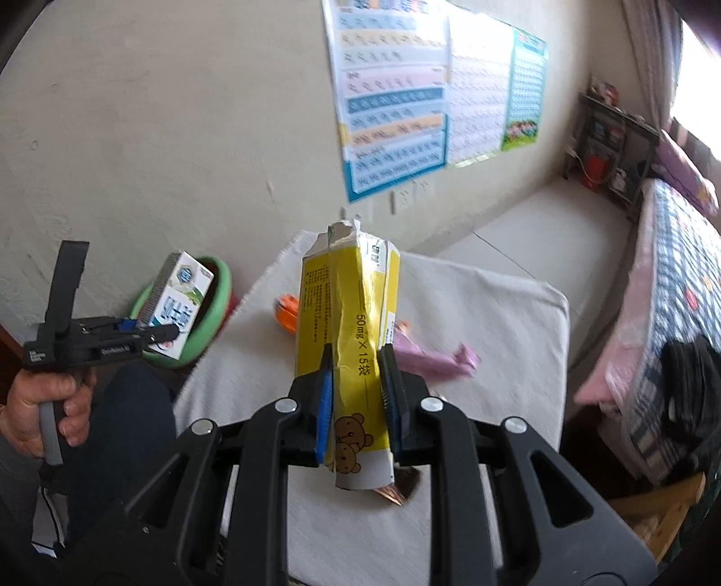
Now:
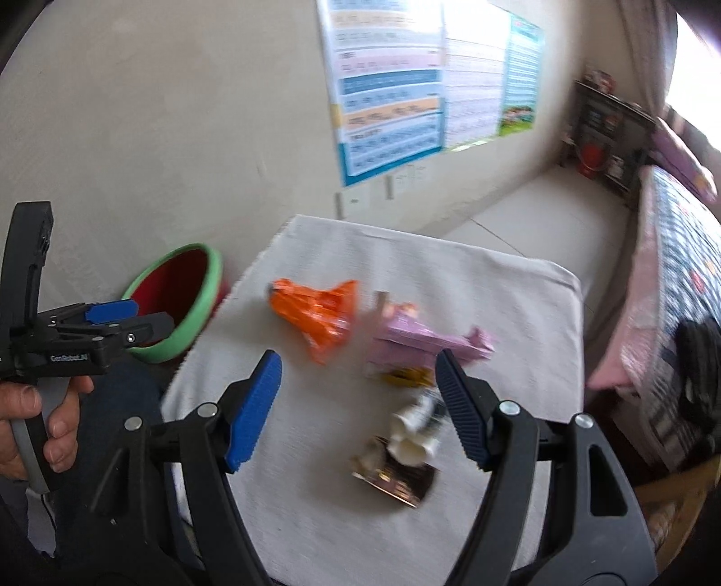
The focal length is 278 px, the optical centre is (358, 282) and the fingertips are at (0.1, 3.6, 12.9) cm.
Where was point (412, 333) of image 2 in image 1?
[404, 350]
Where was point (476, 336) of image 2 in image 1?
[463, 354]
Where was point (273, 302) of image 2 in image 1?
[280, 317]
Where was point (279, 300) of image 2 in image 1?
[285, 315]
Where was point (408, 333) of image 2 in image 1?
[400, 350]
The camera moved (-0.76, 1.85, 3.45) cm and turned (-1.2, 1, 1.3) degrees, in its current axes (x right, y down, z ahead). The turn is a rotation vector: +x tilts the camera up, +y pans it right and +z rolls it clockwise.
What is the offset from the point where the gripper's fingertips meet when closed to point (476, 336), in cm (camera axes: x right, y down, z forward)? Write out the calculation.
Match in image 1: (463, 354)
Lens distortion: too large to triangulate
Depth by eye ≈ 28.3 cm
Right of the camera ≈ 13.0 cm
Down from the camera ≈ 6.0 cm
Offset = (right, down, depth) - fingertips = (13.0, 6.0, 28.3) - (0.1, 3.6, 12.9) = (12.9, 2.4, 15.4) cm
Would the fingertips close on that exact spot? no
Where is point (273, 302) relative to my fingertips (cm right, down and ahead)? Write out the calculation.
Match in image 1: (280, 317)
Lens distortion: too large to triangulate
Depth by eye ≈ 33.3 cm
Right of the camera ≈ -10.5 cm
Down from the camera ≈ 2.4 cm
Offset = (right, down, depth) - fingertips = (-10.5, 2.4, 33.3) - (0.1, 3.6, 12.9) = (-10.6, -1.2, 20.4) cm
Would the fingertips close on that exact spot? no
